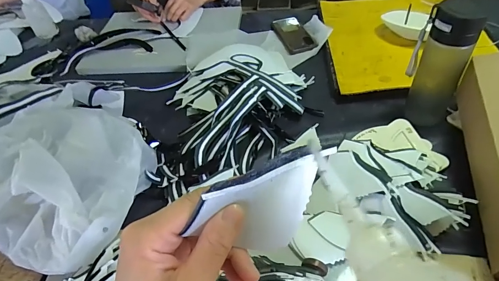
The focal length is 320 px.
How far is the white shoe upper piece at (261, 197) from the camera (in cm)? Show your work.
Edges: (181, 236), (316, 175)
Real size across the line of sight ≈ 9.4 cm
Apparent size = √((316 - 181)² + (236 - 175)²) = 148 px
Distance from the camera = focal length × real size / apparent size = 320 × 9.4 / 148 = 20.3 cm
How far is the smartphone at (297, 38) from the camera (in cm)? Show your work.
Edges: (282, 18), (305, 51)
Real size across the line of sight ≈ 10.7 cm
Apparent size = √((305 - 282)² + (51 - 18)²) = 40 px
Distance from the camera = focal length × real size / apparent size = 320 × 10.7 / 40 = 85.6 cm
